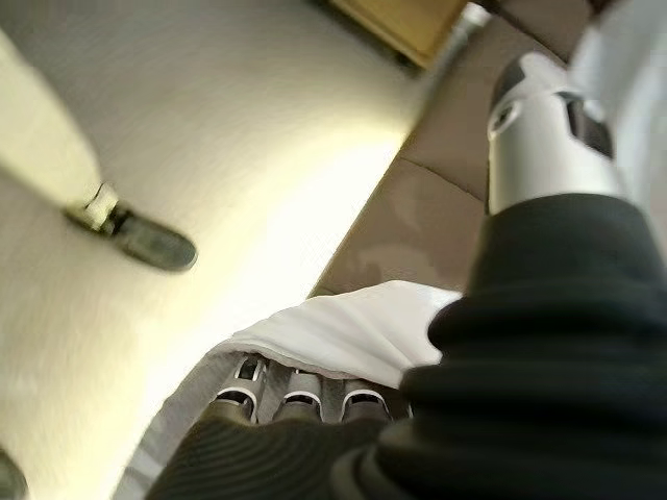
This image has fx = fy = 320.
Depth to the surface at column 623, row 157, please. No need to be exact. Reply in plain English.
The range from the camera to the surface at column 623, row 157 is 33cm.
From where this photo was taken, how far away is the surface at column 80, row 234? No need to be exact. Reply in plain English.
The surface at column 80, row 234 appears at a camera distance of 44cm.
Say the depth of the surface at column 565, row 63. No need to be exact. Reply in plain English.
The surface at column 565, row 63 lies at roughly 53cm from the camera.
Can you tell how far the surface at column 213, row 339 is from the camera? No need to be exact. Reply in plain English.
Seen from the camera, the surface at column 213, row 339 lies at a depth of 44cm.
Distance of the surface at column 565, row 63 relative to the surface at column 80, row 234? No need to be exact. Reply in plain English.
The real-world distance between the surface at column 80, row 234 and the surface at column 565, row 63 is approximately 79cm.
